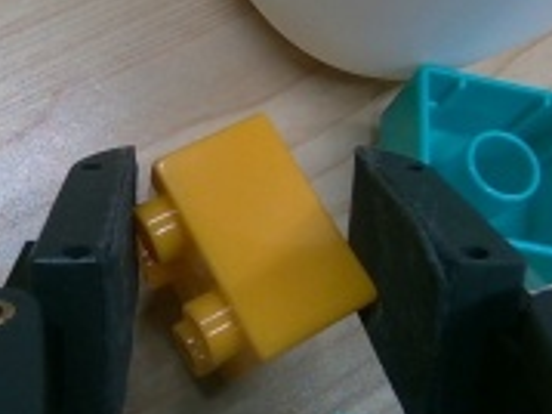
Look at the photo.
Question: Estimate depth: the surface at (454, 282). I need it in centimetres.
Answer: 7 cm

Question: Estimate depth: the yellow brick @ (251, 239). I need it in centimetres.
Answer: 9 cm

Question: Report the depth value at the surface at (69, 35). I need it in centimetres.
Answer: 13 cm

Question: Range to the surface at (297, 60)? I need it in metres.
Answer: 0.14 m

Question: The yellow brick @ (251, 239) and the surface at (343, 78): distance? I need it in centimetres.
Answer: 7 cm

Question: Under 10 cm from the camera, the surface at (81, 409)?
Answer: yes

